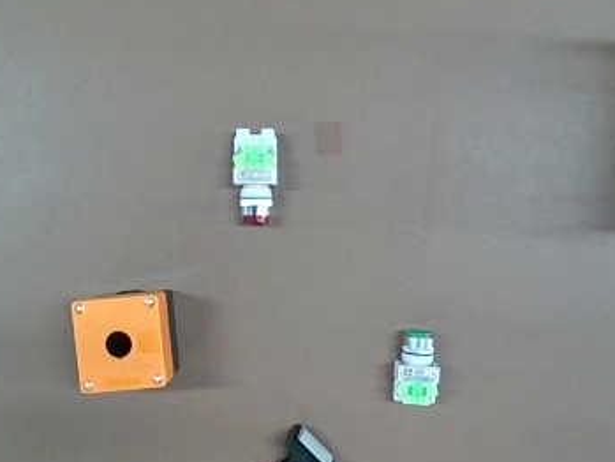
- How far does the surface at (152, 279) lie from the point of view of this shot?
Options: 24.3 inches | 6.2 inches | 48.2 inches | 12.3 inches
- 24.3 inches
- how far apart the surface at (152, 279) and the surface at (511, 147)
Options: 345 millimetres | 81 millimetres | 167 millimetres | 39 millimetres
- 345 millimetres
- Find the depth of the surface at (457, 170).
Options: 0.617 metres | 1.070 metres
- 0.617 metres
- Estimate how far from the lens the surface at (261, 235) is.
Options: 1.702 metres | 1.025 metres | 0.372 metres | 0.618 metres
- 0.618 metres
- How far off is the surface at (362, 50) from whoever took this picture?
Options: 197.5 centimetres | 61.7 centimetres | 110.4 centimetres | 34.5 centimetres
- 61.7 centimetres
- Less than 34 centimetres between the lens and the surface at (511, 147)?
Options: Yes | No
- No
